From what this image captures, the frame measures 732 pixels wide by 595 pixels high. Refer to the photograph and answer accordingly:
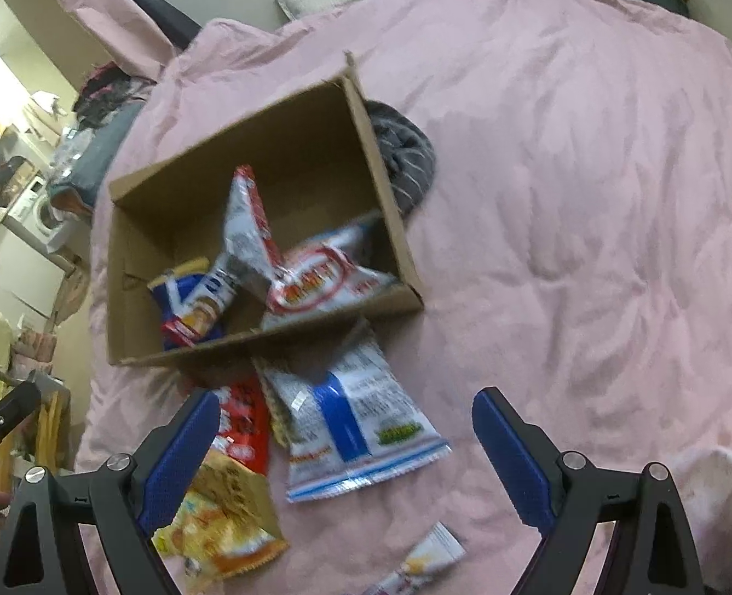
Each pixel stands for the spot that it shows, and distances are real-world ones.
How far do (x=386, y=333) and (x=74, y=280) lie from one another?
275.0cm

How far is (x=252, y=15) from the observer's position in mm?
1067

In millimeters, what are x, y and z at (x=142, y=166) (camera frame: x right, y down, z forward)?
(-433, -259, 516)

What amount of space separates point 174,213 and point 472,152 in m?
0.345

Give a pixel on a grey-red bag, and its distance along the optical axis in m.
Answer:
[250,230], 0.249 m

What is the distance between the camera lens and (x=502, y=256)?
26.5 cm

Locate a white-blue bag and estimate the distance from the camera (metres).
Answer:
(354, 422), 0.194 metres

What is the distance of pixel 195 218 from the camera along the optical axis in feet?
1.195

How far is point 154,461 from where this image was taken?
0.065 m

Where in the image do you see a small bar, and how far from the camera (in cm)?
(409, 570), 14.3 cm

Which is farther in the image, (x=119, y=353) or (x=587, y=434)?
(x=119, y=353)

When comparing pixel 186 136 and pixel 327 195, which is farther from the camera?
pixel 186 136

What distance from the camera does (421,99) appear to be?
0.418 meters

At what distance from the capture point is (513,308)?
0.240 meters

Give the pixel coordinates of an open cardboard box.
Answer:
(392, 209)

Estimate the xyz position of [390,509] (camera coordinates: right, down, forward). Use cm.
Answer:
(1.8, 14.0, 19.2)

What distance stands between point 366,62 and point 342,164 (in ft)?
1.278

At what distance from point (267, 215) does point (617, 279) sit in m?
0.333

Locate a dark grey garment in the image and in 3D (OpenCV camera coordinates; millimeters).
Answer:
(403, 154), at (39, -143, 316)

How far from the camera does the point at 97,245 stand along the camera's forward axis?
1.469ft

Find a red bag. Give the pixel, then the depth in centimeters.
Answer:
[245, 422], 23.1 centimeters

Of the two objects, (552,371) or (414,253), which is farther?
(414,253)

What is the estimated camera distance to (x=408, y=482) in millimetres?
199
